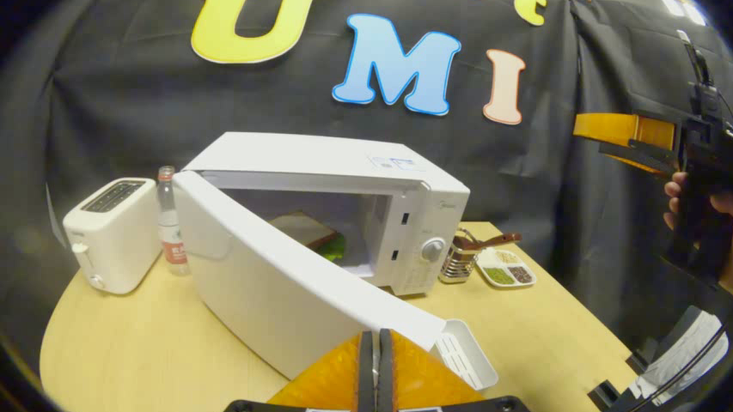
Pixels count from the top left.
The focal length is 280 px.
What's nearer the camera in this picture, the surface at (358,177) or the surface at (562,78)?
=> The surface at (358,177)
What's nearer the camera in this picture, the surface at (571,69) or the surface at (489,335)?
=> The surface at (489,335)
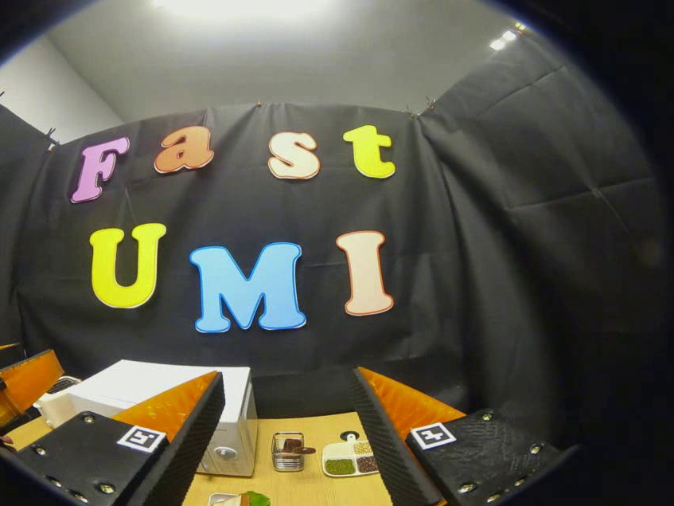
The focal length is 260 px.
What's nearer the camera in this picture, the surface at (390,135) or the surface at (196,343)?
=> The surface at (196,343)
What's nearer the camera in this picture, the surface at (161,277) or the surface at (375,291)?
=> The surface at (161,277)
